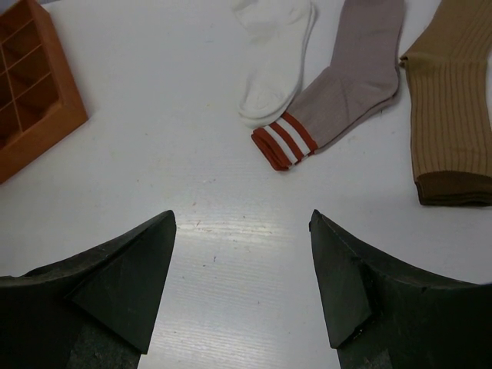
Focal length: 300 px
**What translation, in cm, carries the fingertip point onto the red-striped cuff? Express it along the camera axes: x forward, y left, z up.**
[22.9, -4.6, 7.0]

